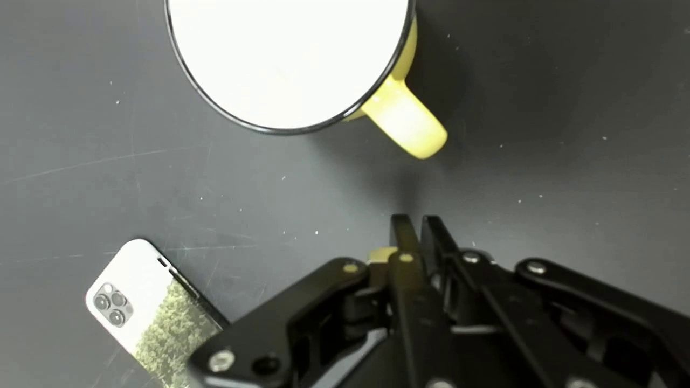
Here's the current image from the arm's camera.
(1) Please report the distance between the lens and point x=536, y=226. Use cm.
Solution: 21.9 cm
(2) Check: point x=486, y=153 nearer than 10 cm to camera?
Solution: no
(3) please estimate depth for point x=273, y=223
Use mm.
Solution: 255 mm
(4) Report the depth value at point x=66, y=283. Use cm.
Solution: 30.4 cm
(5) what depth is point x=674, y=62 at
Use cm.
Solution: 19.1 cm
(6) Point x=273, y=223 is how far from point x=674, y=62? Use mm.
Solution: 230 mm
